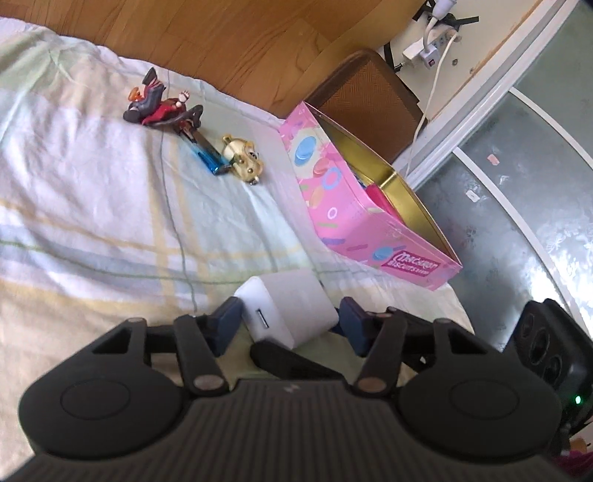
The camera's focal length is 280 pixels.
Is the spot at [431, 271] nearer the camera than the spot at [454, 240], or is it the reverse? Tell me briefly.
I'd say the spot at [431, 271].
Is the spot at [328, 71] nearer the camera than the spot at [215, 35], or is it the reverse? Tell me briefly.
I'd say the spot at [215, 35].
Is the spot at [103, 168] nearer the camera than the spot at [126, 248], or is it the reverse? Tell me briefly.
I'd say the spot at [126, 248].
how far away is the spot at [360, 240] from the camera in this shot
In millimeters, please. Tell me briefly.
Close to 294 mm.
